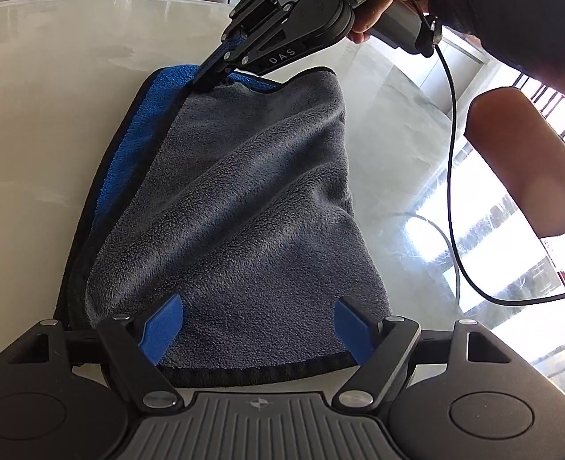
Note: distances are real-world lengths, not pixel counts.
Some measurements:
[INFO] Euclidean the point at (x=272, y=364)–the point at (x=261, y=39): 0.222 meters
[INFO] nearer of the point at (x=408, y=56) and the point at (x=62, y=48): the point at (x=62, y=48)
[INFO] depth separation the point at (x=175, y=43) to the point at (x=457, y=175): 0.067 meters
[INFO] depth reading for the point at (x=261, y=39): 0.223 meters
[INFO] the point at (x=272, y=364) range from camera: 0.158 meters
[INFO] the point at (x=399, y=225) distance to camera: 0.287 meters
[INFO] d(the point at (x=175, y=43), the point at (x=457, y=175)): 0.412 meters
